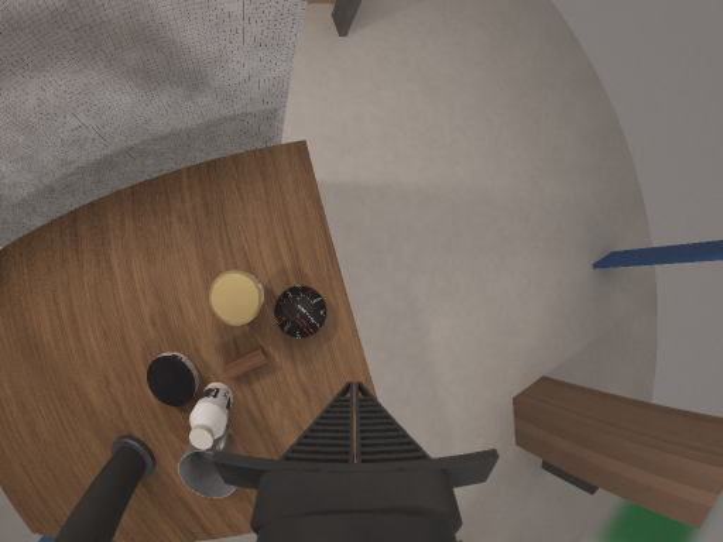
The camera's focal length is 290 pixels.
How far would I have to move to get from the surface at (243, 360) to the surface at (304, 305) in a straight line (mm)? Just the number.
131
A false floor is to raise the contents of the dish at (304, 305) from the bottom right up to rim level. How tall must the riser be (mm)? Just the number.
29
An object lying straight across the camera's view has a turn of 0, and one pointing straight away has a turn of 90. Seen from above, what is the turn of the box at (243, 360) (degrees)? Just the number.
26
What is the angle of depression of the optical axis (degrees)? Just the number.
72
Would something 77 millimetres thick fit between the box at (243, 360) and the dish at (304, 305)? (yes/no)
No.
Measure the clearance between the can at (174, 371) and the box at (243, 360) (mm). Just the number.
51
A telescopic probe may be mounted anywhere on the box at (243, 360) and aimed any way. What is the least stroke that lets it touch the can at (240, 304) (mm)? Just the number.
51
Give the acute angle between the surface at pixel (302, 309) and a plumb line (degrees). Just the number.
90
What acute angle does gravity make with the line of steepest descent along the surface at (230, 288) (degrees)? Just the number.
90
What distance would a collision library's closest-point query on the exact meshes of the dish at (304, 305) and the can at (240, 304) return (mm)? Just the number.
18
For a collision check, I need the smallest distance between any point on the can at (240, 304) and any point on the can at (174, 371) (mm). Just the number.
109
